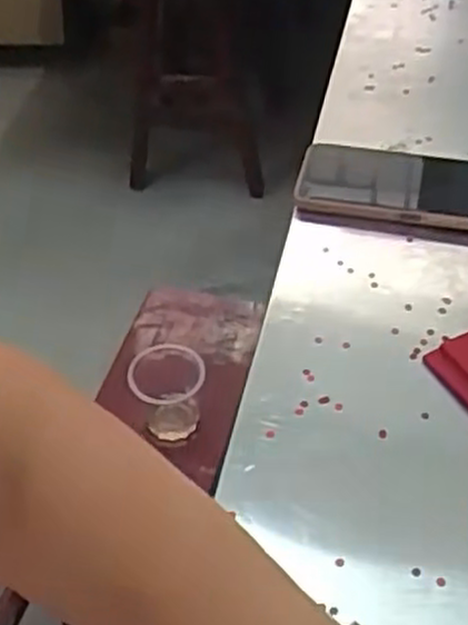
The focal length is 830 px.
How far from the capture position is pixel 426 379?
53.6 centimetres

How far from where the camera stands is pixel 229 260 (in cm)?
209.7

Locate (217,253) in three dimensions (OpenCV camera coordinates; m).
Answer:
(-0.039, -0.145, 2.100)

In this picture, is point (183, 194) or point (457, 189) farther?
point (183, 194)

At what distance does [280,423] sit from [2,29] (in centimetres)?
193.7

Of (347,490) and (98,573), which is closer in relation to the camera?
(98,573)

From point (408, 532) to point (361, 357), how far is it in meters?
0.13

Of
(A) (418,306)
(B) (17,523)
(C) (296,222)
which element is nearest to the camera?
(B) (17,523)

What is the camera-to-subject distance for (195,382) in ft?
2.67

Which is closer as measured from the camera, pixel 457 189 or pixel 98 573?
pixel 98 573

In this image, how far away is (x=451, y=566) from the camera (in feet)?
1.45

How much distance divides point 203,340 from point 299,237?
0.27m

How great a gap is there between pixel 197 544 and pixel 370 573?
0.602ft

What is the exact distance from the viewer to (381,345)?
1.834 ft

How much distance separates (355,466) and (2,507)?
268 millimetres

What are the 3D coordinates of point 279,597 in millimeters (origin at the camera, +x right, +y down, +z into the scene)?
(17, 107, 304)

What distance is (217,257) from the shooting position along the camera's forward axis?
6.917ft

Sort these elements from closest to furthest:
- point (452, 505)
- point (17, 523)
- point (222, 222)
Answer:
1. point (17, 523)
2. point (452, 505)
3. point (222, 222)

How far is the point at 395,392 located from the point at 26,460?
308 millimetres

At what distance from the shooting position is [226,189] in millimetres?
2000

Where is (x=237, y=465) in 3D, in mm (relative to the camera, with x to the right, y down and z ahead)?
(2, 93, 499)

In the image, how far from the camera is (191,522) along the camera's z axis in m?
0.30

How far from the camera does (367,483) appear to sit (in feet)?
1.59
